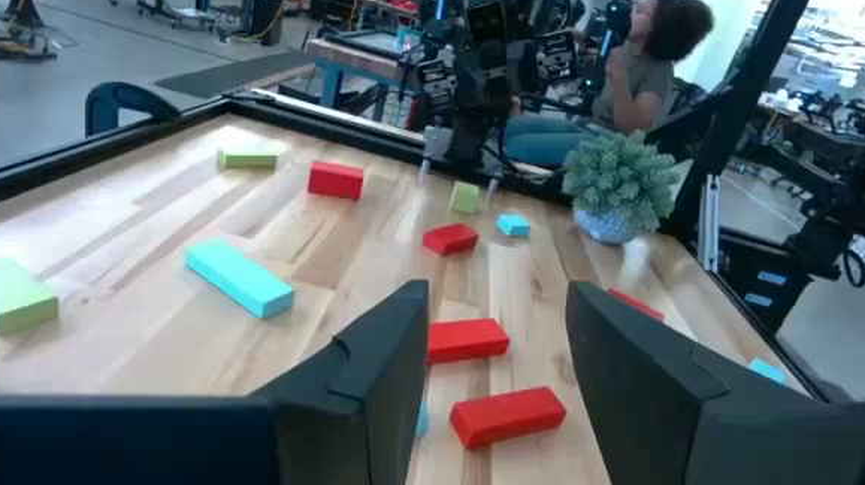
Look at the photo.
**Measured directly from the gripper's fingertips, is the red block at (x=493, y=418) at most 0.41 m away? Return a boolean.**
True

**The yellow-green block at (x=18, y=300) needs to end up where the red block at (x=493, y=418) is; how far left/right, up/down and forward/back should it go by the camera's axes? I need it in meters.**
Right 0.28 m, down 0.08 m, forward 0.02 m

